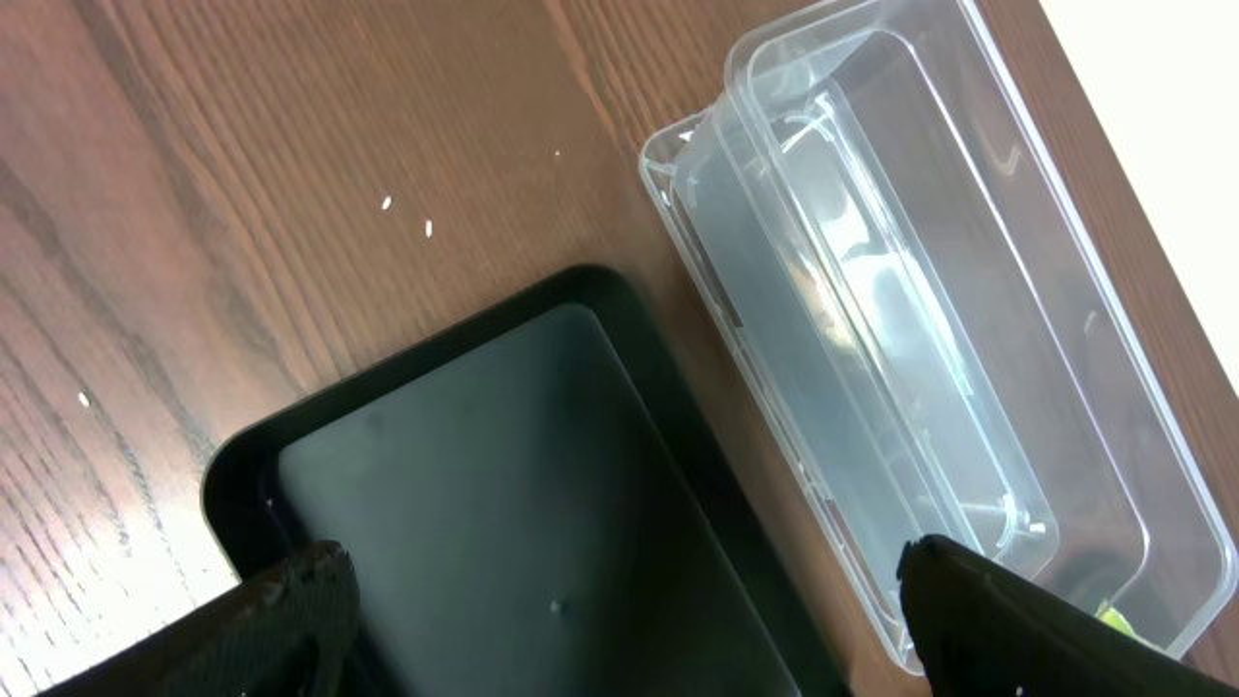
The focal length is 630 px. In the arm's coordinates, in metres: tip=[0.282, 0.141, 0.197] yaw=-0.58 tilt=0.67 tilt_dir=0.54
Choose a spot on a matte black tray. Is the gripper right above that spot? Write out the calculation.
Matte black tray: at (506, 465)
Where the gripper would land: (473, 479)
Gap right in the picture ≈ 0.014 m
Gap up in the picture ≈ 0.006 m
Picture right, in the arm's axes = (cos(yaw), sin(yaw)) = (cos(-0.58), sin(-0.58)) = (0.836, -0.548)
Picture up, in the arm's axes = (-sin(yaw), cos(yaw)) = (0.548, 0.836)
Move = gap right × picture right + gap up × picture up = 0.014 × (0.836, -0.548) + 0.006 × (0.548, 0.836) = (0.015, -0.003) m
Target = tip + move = (0.282, 0.141) + (0.015, -0.003) = (0.297, 0.138) m
Length of the move = √(0.015² + (-0.003)²) = 0.015 m
Lined up (within 0.02 m)? 0.015 < 0.02, so yes
